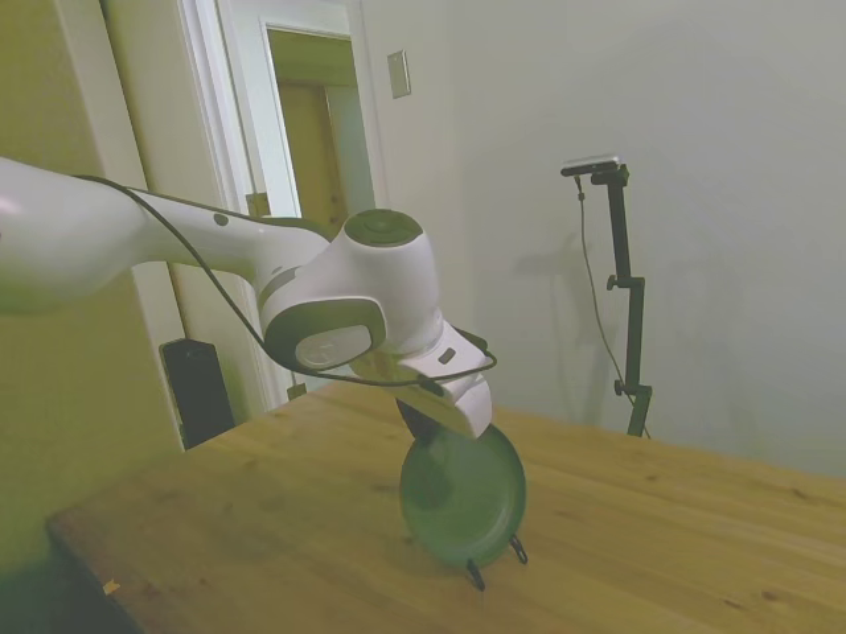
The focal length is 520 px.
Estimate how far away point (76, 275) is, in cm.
37.0
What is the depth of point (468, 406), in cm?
54.7
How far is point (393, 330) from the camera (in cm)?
50.9
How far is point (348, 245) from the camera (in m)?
0.46
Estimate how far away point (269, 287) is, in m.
0.49
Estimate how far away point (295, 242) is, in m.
0.52
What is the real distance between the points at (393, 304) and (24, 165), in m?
0.29
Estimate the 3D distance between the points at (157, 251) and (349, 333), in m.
0.19
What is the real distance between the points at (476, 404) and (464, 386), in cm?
3.4
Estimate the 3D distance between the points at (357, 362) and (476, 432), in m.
0.18
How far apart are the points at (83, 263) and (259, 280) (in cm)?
16.2
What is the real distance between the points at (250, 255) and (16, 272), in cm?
21.4
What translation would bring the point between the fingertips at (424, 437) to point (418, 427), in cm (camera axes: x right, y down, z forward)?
-0.9, -1.6, -0.6
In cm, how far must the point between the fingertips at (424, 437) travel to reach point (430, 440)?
3.3
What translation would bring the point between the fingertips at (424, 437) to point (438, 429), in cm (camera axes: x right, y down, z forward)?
1.7, -1.7, -2.9
